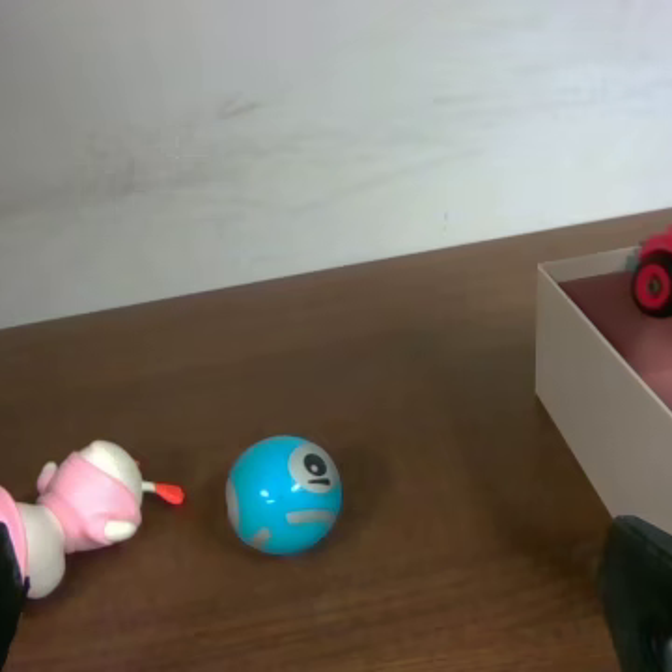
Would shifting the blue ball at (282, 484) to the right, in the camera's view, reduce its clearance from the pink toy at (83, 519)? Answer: no
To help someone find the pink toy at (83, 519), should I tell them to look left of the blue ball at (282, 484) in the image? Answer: yes
